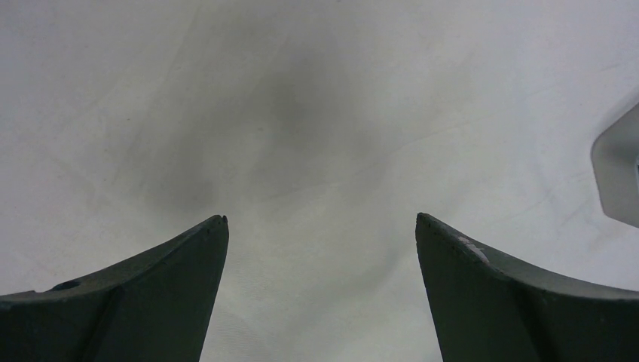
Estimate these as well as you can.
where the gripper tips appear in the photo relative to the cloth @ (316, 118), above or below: below
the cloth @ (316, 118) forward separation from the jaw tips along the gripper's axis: 49 millimetres
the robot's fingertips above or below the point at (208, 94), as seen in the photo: below
